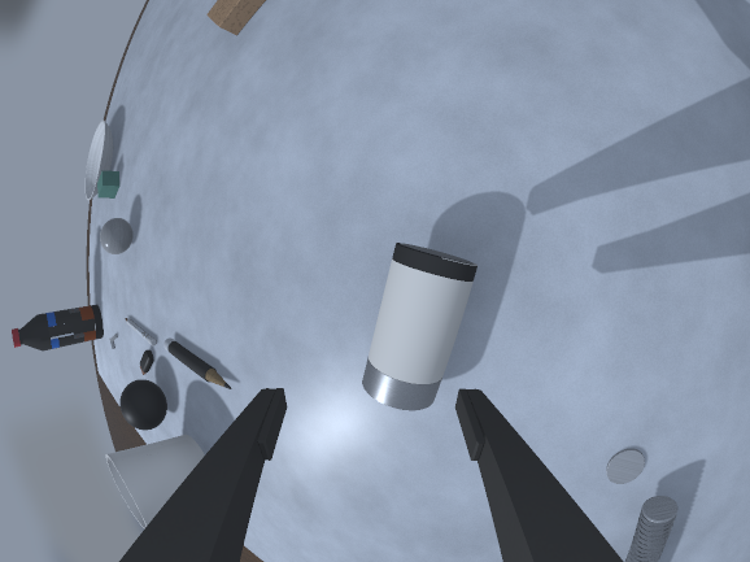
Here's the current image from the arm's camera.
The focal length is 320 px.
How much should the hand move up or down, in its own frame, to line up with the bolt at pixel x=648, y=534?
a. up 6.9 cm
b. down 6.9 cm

b.

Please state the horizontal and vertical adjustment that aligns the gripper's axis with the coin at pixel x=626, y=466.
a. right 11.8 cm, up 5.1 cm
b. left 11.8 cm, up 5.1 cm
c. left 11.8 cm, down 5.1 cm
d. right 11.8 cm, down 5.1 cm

d.

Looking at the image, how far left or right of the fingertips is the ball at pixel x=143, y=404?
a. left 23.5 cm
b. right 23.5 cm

a.

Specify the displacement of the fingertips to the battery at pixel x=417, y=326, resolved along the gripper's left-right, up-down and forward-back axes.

right 1.6 cm, up 0.6 cm, forward 3.1 cm

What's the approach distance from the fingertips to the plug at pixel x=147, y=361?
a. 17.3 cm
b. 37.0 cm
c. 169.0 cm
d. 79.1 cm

a.

